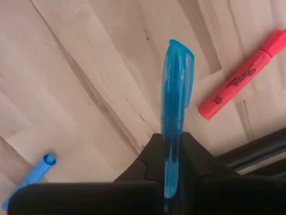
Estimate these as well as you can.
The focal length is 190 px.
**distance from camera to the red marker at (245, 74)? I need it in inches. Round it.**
roughly 8 inches

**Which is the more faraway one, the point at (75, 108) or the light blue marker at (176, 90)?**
the point at (75, 108)

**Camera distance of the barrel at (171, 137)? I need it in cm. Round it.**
roughly 10 centimetres

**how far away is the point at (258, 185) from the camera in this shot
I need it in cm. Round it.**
roughly 3 centimetres

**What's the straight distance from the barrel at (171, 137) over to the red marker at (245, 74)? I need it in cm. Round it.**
roughly 15 centimetres

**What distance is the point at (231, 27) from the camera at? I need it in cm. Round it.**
roughly 20 centimetres

